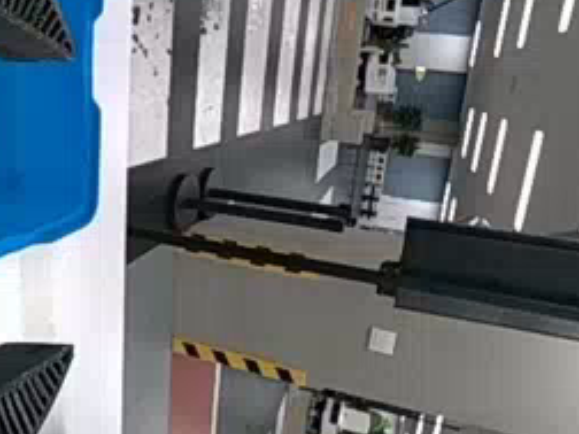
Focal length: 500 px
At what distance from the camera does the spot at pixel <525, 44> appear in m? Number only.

7.58

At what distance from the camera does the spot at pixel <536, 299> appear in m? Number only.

1.64

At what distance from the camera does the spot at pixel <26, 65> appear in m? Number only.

0.44

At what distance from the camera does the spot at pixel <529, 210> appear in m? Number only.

5.92

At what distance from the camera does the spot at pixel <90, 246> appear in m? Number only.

0.62

